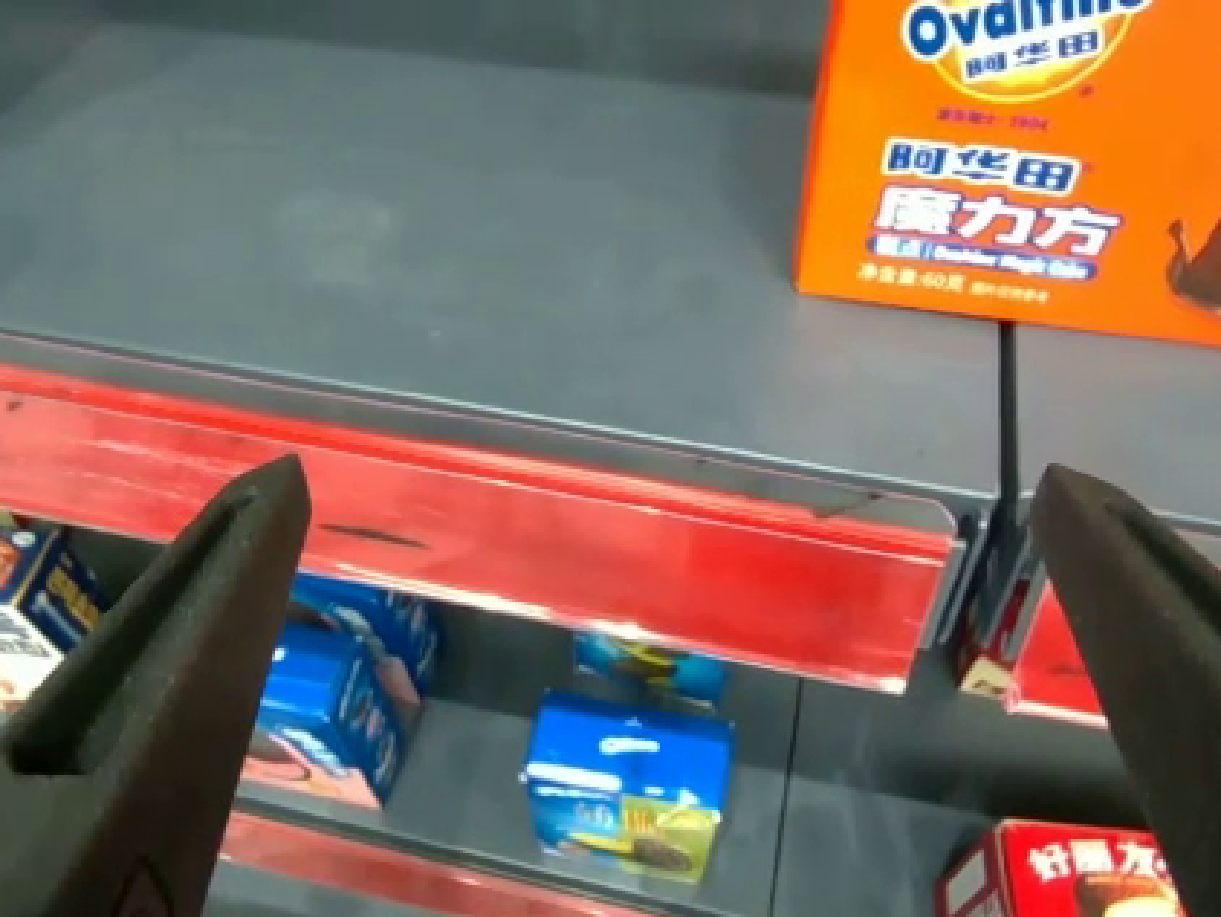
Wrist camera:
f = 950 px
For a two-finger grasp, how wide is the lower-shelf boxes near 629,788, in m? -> 0.106 metres.
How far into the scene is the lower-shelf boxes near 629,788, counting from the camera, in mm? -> 491 millimetres.
